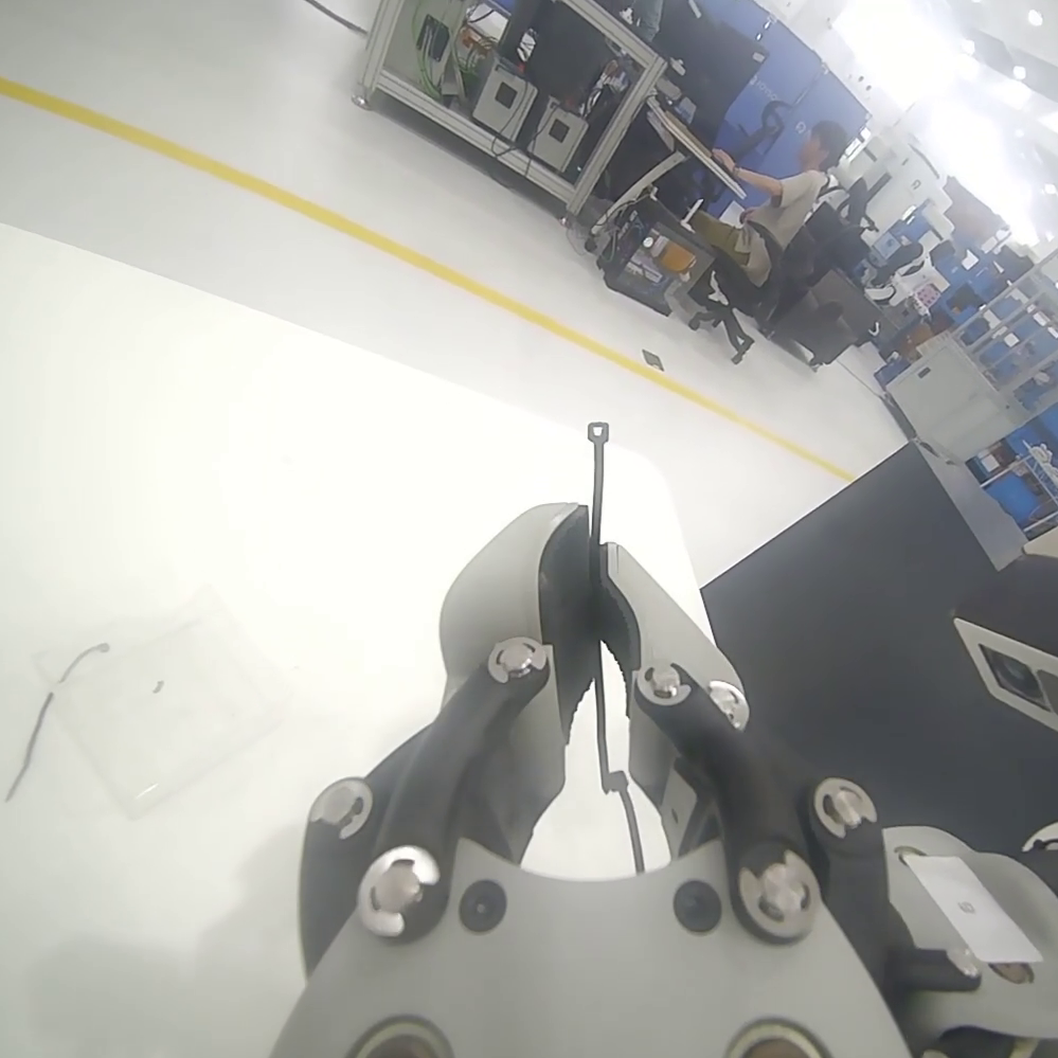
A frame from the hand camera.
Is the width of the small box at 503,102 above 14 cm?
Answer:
Yep.
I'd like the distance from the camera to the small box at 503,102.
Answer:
It's about 241.6 cm away.
